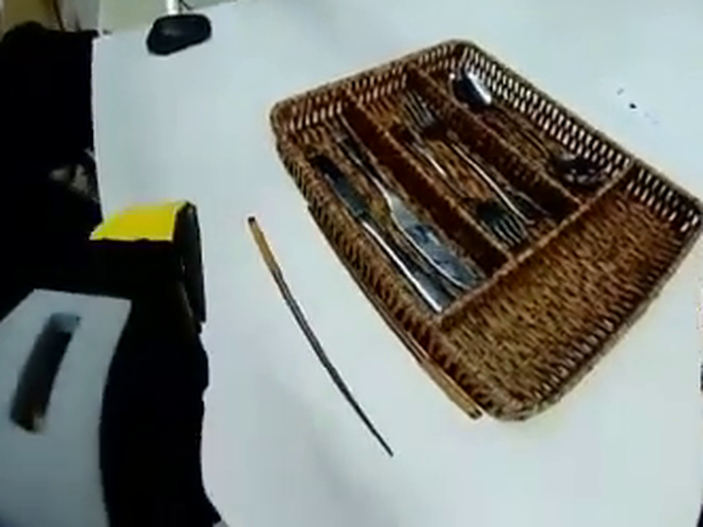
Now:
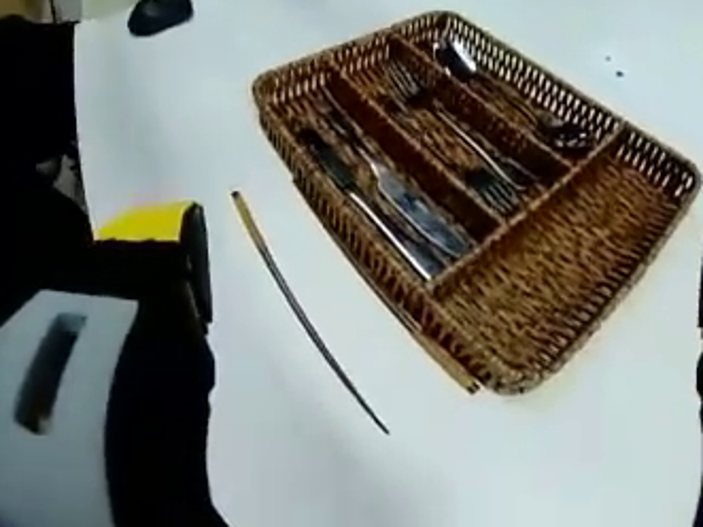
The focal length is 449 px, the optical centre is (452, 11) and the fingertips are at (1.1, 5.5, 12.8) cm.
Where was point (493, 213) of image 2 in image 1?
[502, 248]
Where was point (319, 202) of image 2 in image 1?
[333, 233]
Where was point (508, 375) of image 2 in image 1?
[509, 404]
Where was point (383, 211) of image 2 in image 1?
[395, 242]
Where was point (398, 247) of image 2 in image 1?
[409, 278]
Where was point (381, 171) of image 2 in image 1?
[394, 201]
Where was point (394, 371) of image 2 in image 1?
[401, 398]
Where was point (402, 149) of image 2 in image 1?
[416, 182]
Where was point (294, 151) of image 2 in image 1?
[310, 182]
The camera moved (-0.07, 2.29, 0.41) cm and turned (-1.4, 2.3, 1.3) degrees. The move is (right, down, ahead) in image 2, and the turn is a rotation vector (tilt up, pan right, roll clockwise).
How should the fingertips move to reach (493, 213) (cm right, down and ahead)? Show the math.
Match in image 1: (502, 248)
Lens distortion: too large to triangulate
Depth ≈ 30.3 cm
Right of the camera ≈ 3.0 cm
Down from the camera ≈ 14.7 cm
From the fingertips = (right, down, depth) - fingertips = (3.0, 14.7, 30.3) - (1.1, 5.5, 12.8) = (1.9, 9.2, 17.5) cm
If I closed now, would that point be between the fingertips? no
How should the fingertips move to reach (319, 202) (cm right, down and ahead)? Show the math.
Match in image 1: (333, 233)
Lens distortion: too large to triangulate
Depth ≈ 32.4 cm
Right of the camera ≈ -10.6 cm
Down from the camera ≈ 15.3 cm
From the fingertips = (right, down, depth) - fingertips = (-10.6, 15.3, 32.4) - (1.1, 5.5, 12.8) = (-11.7, 9.8, 19.6) cm
If I closed now, would that point be between the fingertips? no
